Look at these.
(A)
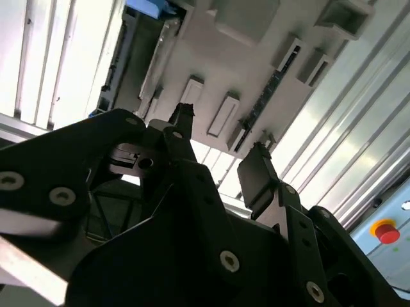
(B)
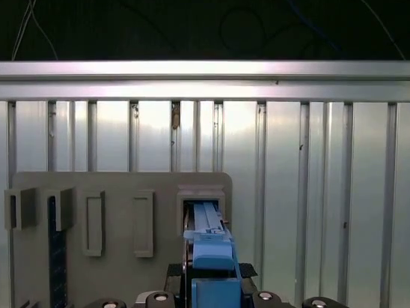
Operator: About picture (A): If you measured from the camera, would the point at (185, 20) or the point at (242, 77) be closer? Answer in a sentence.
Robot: Between the point at (185, 20) and the point at (242, 77), the one that comes first in depth is the point at (185, 20).
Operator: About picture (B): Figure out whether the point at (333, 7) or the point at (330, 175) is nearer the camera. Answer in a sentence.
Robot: Measured from the camera, the closer of the point at (330, 175) and the point at (333, 7) is the point at (330, 175).
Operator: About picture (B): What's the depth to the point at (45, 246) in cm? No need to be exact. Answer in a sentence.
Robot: Seen from the camera, the point at (45, 246) lies at a depth of 27 cm.
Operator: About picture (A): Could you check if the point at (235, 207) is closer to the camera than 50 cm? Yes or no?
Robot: yes
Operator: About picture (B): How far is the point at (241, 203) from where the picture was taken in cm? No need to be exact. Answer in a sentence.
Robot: The point at (241, 203) has a depth from the camera of 28 cm.
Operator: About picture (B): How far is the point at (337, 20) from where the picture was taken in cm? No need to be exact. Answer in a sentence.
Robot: The point at (337, 20) sits 111 cm from the camera.
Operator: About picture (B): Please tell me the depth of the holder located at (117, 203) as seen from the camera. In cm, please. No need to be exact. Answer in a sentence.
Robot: Seen from the camera, the holder located at (117, 203) lies at a depth of 27 cm.
